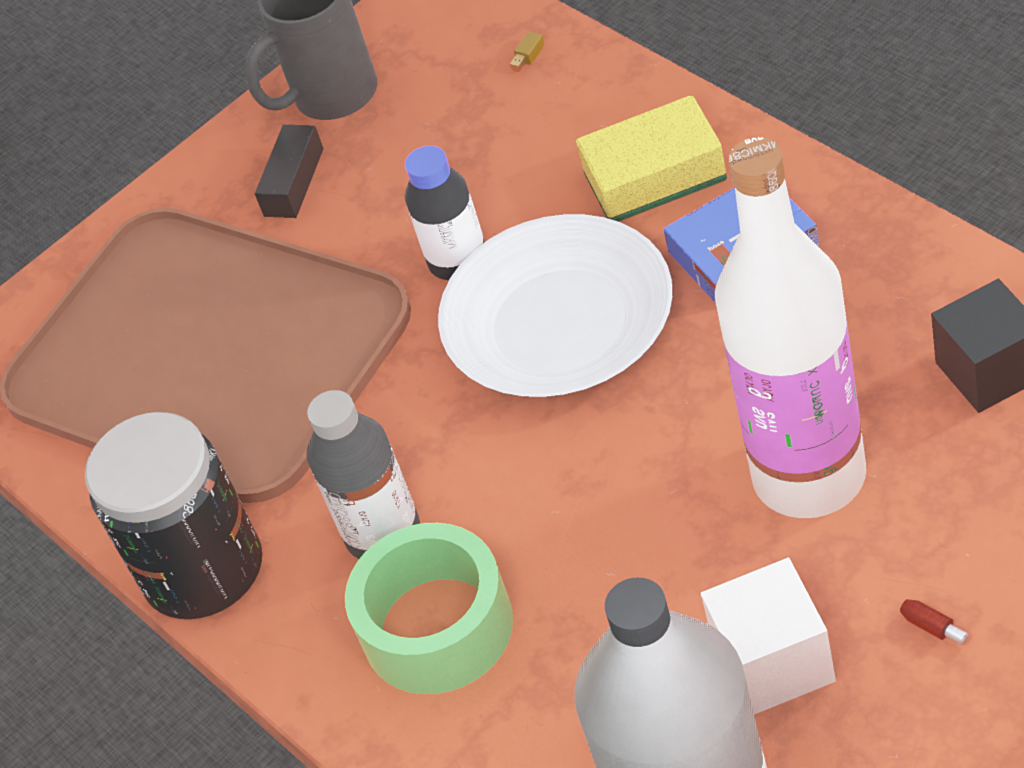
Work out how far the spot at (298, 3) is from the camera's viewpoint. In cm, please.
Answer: 181 cm
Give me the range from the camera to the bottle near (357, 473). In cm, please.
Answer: 147 cm
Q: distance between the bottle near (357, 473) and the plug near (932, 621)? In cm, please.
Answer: 37 cm
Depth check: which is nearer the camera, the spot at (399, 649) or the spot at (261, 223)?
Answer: The spot at (399, 649)
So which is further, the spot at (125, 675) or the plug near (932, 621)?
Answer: The spot at (125, 675)
